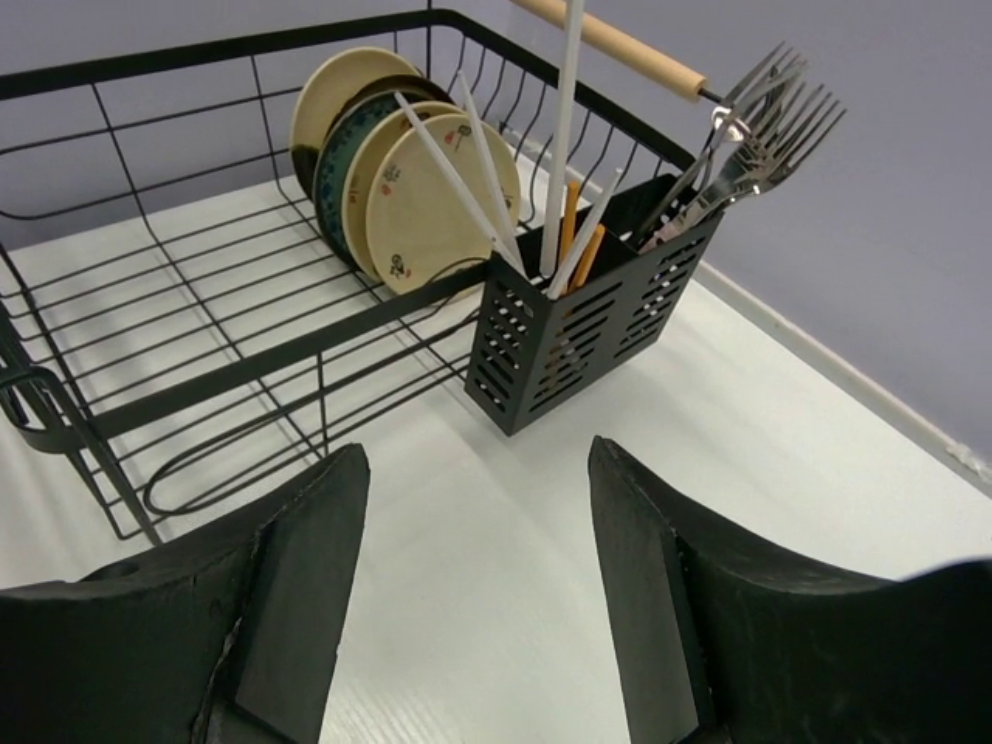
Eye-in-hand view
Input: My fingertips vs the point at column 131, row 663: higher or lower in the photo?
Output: The fingertips are higher in the photo.
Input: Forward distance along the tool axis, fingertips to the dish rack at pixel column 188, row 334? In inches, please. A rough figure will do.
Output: Approx. 10 in.
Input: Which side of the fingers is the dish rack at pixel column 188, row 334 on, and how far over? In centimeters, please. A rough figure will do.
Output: Roughly 23 cm to the left for the dish rack at pixel column 188, row 334.
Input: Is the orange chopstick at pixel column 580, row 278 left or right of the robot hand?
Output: Pretty sure it's right.
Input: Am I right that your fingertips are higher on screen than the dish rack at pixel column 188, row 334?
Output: No.
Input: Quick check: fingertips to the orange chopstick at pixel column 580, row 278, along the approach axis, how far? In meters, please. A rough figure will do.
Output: Looks like 0.16 m.
